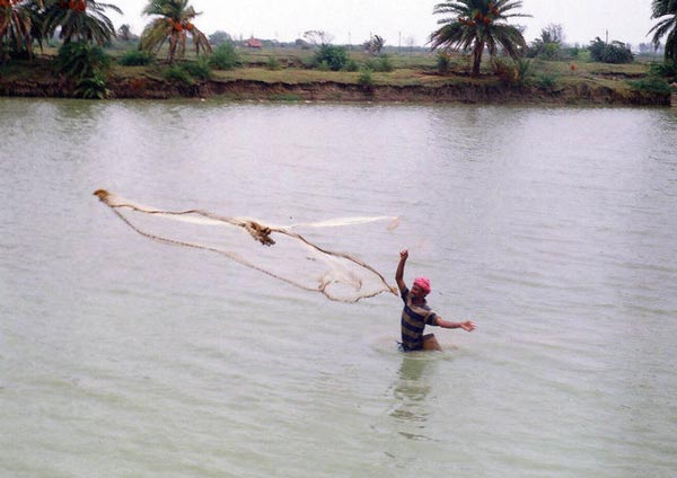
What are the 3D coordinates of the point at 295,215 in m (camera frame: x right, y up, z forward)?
(-0.79, 0.42, 14.88)

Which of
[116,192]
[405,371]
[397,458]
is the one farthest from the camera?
[116,192]

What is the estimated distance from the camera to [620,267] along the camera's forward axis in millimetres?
12188

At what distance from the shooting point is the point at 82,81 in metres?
33.6

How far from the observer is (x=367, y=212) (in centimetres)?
1542

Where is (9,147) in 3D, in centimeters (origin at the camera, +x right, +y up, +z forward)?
(-825, 231, 2056)

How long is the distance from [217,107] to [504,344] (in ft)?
85.8

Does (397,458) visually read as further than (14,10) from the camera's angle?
No

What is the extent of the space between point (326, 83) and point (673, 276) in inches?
1123

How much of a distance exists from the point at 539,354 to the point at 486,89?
33.3 metres

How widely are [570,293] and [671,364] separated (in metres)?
2.40

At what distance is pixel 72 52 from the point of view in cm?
3334

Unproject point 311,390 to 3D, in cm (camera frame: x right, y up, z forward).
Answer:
(-25, -141, 760)

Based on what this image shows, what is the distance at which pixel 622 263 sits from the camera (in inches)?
489

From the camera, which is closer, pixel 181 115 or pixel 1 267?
pixel 1 267

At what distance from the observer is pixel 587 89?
4175cm

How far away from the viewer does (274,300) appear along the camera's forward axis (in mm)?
10227

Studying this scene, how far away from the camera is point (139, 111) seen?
30875 millimetres

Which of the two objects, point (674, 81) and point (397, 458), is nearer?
point (397, 458)

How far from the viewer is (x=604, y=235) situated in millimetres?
14156

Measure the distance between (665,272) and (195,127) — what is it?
707 inches

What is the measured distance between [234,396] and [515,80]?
36.1 m

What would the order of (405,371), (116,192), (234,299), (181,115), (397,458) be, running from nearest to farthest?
(397,458)
(405,371)
(234,299)
(116,192)
(181,115)
